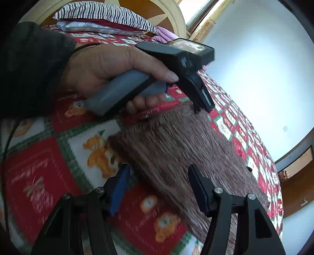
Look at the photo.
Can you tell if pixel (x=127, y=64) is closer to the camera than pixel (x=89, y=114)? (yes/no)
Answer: Yes
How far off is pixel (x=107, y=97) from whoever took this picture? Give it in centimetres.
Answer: 11.3 centimetres
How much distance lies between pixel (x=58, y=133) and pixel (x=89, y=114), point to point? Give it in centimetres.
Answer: 4.6 centimetres
